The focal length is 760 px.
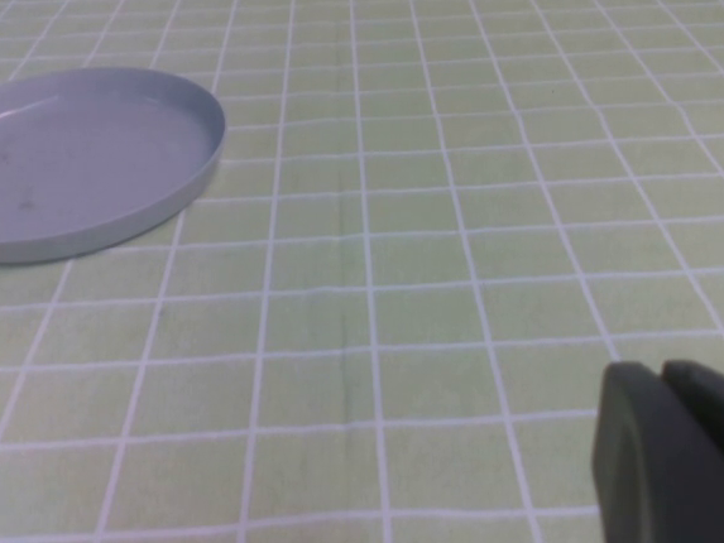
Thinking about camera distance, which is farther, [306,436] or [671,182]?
[671,182]

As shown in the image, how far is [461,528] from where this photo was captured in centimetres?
24.4

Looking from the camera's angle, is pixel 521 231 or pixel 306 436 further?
pixel 521 231

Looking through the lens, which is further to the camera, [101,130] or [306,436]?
[101,130]

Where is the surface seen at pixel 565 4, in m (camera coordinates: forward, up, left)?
(0.568, 0.198, -0.151)

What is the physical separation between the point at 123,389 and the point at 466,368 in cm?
13.2

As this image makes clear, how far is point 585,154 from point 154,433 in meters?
0.270

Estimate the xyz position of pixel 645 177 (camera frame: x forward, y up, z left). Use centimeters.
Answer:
(39.7, 4.9, -14.6)

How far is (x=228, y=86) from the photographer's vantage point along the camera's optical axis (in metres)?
0.474

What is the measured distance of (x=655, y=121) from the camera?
0.439 meters

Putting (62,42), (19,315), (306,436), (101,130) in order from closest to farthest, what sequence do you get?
1. (306,436)
2. (19,315)
3. (101,130)
4. (62,42)

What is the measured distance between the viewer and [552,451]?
267 mm

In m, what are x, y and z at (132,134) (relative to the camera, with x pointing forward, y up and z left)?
(0.430, 0.077, 0.129)

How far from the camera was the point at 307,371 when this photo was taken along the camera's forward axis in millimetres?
295

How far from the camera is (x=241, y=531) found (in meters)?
0.243

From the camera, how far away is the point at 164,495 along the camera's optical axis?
0.253 meters

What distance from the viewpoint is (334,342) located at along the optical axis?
0.307 meters

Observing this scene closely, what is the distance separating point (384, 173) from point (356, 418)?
6.41 inches

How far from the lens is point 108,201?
38.1 cm

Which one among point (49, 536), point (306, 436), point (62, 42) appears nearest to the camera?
point (49, 536)

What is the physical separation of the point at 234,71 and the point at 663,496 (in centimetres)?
45.5

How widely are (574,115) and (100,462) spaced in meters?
0.321

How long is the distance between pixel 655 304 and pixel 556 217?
6.8 centimetres
